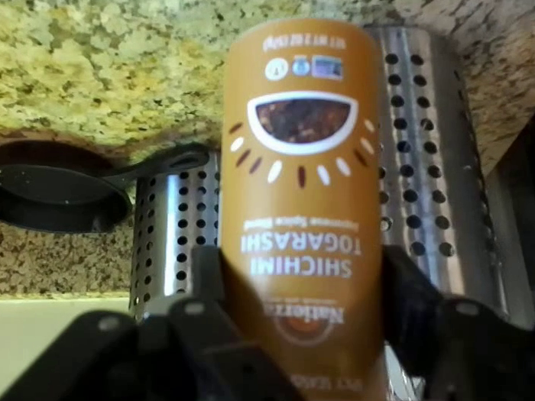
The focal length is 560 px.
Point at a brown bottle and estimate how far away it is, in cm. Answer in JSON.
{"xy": [301, 208], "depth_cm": 14.5}
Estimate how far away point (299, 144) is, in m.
0.148
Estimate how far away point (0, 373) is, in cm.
58.9
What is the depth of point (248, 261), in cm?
14.7
